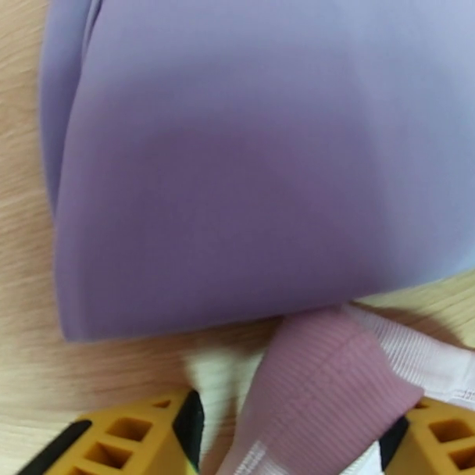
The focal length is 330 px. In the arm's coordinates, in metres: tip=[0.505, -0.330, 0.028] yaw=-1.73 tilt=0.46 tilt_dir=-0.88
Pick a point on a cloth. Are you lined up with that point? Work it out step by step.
Cloth: at (342, 369)
Where the gripper would land: (294, 405)
Gap right in the picture ≈ 0.006 m
Gap up in the picture ≈ 0.021 m
Picture right, in the arm's axes = (cos(yaw), sin(yaw)) = (cos(-1.73), sin(-1.73)) = (-0.159, -0.987)
Picture up, in the arm's axes = (-sin(yaw), cos(yaw)) = (0.987, -0.159)
Move = gap right × picture right + gap up × picture up = 0.006 × (-0.159, -0.987) + 0.021 × (0.987, -0.159) = (0.020, -0.009) m
Goal = tip + move = (0.505, -0.330) + (0.020, -0.009) = (0.525, -0.339) m
Distance to move = √(0.020² + (-0.009)²) = 0.022 m
Lined up (within 0.02 m)? 0.022 ≥ 0.02, so no
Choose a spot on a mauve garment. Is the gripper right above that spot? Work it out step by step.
Mauve garment: at (253, 158)
Where the gripper would land: (294, 405)
Gap right in the picture ≈ -0.014 m
Gap up in the picture ≈ 0.068 m
Picture right, in the arm's axes = (cos(yaw), sin(yaw)) = (cos(-1.73), sin(-1.73)) = (-0.159, -0.987)
Picture up, in the arm's axes = (-sin(yaw), cos(yaw)) = (0.987, -0.159)
Move = gap right × picture right + gap up × picture up = -0.014 × (-0.159, -0.987) + 0.068 × (0.987, -0.159) = (0.069, 0.003) m
Goal = tip + move = (0.505, -0.330) + (0.069, 0.003) = (0.574, -0.327) m
Distance to move = √(0.069² + 0.003²) = 0.069 m
Lined up (within 0.02 m)? 0.069 ≥ 0.02, so no
